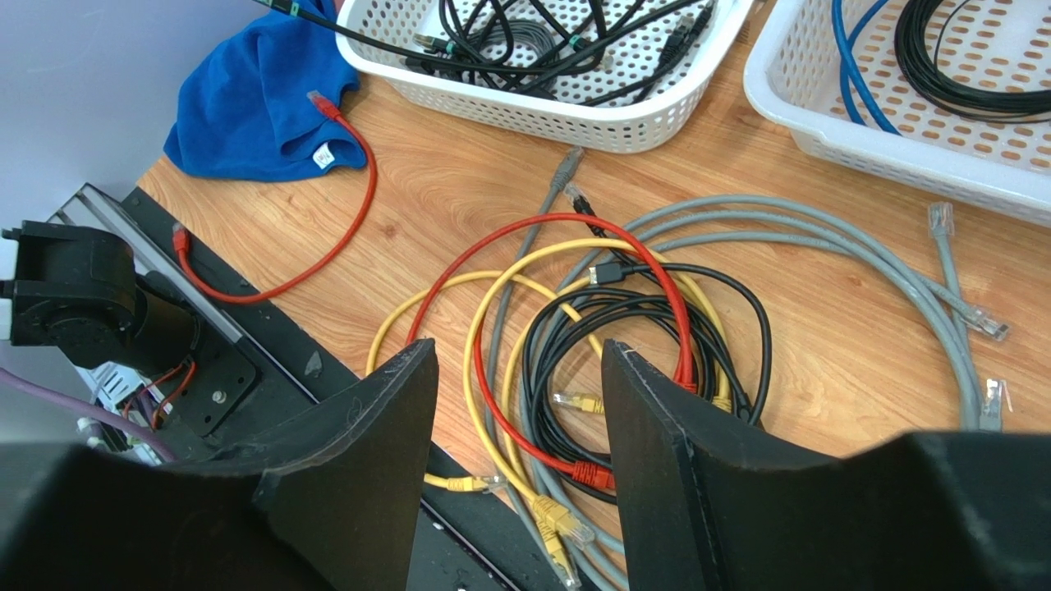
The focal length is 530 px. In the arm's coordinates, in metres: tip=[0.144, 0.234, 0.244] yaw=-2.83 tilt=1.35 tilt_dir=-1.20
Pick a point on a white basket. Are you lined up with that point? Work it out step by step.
White basket: at (972, 161)
Going straight down, the gripper lands at: (609, 472)
Gap right in the picture: about 0.213 m
Gap up in the picture: about 0.135 m
Picture right, in the arm's axes = (cos(yaw), sin(yaw)) = (cos(-2.83), sin(-2.83)) = (-0.952, -0.307)
Picture up, in the arm's axes = (-sin(yaw), cos(yaw)) = (0.307, -0.952)
Move = gap right * picture right + gap up * picture up = 0.213 * (-0.952, -0.307) + 0.135 * (0.307, -0.952) = (-0.161, -0.194) m
Target = tip + move = (0.144, 0.234) + (-0.161, -0.194) = (-0.017, 0.040) m
Distance to move = sqrt((-0.161)^2 + (-0.194)^2) = 0.252 m
Lined up (within 0.02 m)? 0.252 >= 0.02, so no
